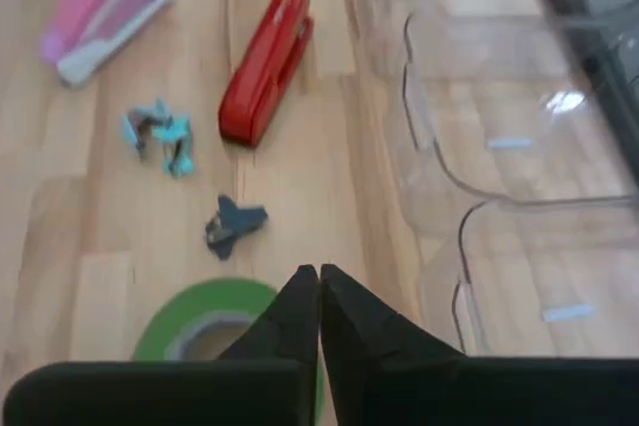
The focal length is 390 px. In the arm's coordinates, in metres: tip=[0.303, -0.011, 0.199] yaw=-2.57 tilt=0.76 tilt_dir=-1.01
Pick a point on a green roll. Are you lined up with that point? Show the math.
Green roll: at (204, 327)
Spot straight below the gripper: (294, 345)
Gap right in the picture ≈ -0.064 m
Gap up in the picture ≈ 0.008 m
Picture right, in the arm's axes = (cos(yaw), sin(yaw)) = (cos(-2.57), sin(-2.57)) = (-0.841, -0.541)
Picture up, in the arm's axes = (-sin(yaw), cos(yaw)) = (0.541, -0.841)
Move = gap right * picture right + gap up * picture up = -0.064 * (-0.841, -0.541) + 0.008 * (0.541, -0.841) = (0.058, 0.028) m
Target = tip + move = (0.303, -0.011) + (0.058, 0.028) = (0.361, 0.017) m
Distance to move = sqrt(0.058^2 + 0.028^2) = 0.064 m
Lined up (within 0.02 m)? 0.064 >= 0.02, so no
